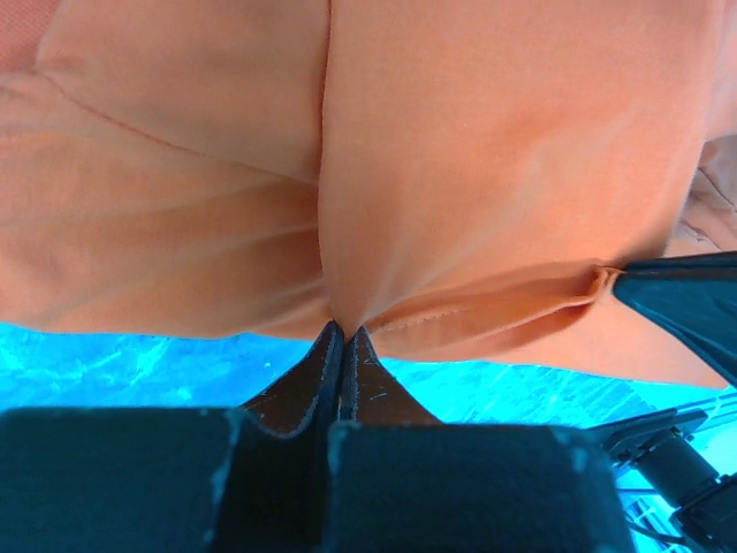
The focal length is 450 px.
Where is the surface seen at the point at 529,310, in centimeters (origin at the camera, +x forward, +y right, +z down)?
(19.0, 6.9, 1.3)

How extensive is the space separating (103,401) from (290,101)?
132mm

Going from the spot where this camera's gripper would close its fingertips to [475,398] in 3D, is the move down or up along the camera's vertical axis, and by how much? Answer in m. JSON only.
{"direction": "down", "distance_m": 0.058}

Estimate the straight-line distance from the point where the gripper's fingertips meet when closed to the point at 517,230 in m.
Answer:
0.073

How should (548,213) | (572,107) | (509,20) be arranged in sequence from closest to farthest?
1. (509,20)
2. (572,107)
3. (548,213)

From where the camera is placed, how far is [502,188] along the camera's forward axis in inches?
5.71

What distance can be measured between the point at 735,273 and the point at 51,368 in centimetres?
23.8

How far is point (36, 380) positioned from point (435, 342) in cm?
14.4

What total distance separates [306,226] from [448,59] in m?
0.065

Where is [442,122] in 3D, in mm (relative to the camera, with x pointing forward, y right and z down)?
(127, 21, -44)

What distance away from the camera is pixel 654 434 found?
19.55 inches

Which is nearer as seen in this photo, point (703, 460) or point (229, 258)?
point (229, 258)

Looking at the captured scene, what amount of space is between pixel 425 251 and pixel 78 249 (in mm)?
99

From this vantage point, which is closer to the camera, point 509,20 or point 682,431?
point 509,20

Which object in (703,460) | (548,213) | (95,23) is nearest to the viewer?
(95,23)

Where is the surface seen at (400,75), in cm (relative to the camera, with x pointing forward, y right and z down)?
(11.5, 0.9, -5.2)

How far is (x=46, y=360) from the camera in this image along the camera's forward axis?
14.6 cm

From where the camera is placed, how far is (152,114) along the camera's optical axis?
0.099 meters

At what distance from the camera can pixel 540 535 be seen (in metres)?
0.029

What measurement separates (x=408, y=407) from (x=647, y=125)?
14.0 cm

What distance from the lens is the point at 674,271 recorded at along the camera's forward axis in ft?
0.565

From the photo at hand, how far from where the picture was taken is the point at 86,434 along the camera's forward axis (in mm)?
33

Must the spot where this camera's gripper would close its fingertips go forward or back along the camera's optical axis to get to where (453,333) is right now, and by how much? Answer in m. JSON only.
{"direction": "forward", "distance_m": 0.036}

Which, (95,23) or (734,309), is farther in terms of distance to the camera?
(734,309)

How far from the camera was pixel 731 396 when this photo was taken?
576mm

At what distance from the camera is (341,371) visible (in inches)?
4.13

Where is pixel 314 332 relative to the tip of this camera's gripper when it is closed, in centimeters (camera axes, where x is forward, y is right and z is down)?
(3.0, -1.5, 0.3)
